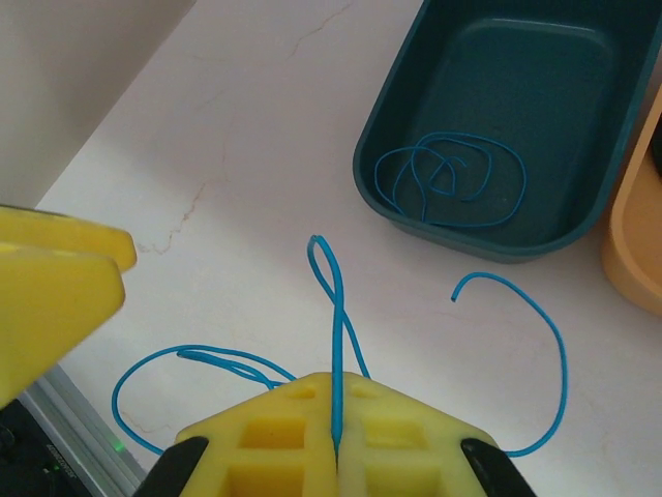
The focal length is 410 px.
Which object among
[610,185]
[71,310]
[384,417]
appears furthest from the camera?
[610,185]

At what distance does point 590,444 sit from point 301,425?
0.890 ft

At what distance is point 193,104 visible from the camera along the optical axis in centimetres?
45.7

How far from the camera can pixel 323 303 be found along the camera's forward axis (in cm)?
34.0

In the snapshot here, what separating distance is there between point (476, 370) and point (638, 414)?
0.099 m

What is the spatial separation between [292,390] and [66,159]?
59.7cm

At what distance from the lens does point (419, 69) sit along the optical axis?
340mm

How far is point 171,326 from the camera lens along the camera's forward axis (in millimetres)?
377

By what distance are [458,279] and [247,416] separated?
0.268 metres

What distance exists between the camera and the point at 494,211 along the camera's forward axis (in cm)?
31.8

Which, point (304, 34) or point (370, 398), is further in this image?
point (304, 34)

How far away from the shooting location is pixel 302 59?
429mm

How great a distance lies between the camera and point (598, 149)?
0.934ft

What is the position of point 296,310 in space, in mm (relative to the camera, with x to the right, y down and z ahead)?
(-28, 52, 346)

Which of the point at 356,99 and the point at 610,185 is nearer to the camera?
the point at 610,185

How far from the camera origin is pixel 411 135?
0.355 meters

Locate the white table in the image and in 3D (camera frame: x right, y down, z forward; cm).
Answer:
(239, 124), at (-9.4, -13.0, 42.8)

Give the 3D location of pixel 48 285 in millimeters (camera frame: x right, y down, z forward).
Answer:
(-66, 9, 94)
